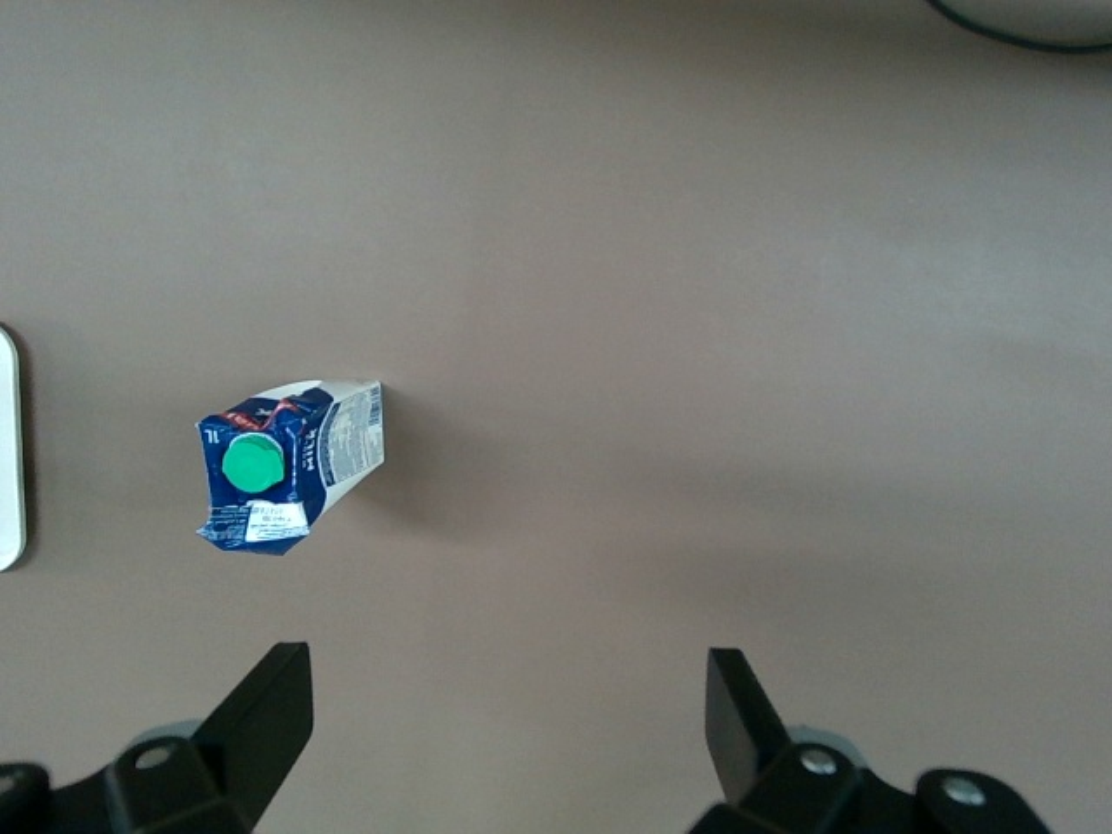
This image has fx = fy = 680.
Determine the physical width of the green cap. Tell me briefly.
Looks like 0.033 metres.
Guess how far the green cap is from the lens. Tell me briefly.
0.368 metres from the camera.
